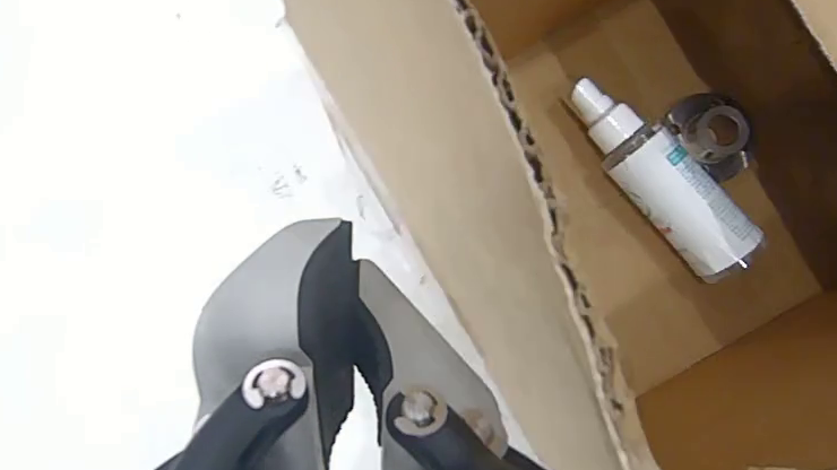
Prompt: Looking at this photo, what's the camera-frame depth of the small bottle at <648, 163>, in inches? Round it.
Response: About 12 inches

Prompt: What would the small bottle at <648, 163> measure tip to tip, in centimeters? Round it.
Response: About 14 centimeters

